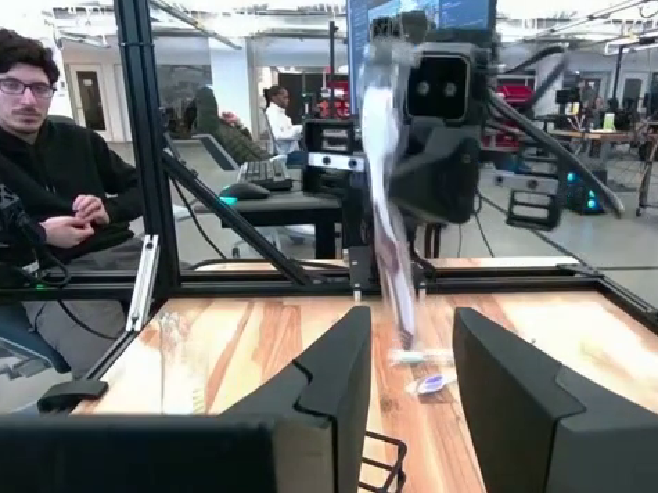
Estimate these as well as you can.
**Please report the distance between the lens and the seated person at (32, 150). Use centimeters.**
Depth: 139.3 centimeters.

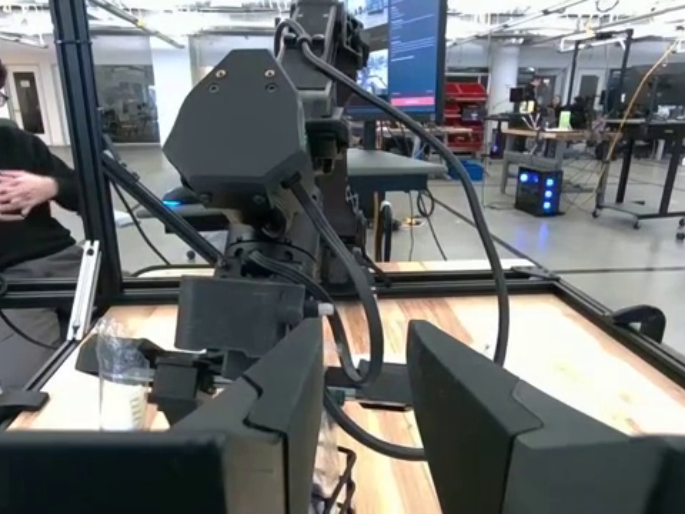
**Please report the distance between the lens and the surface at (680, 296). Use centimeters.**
Depth: 302.5 centimeters.

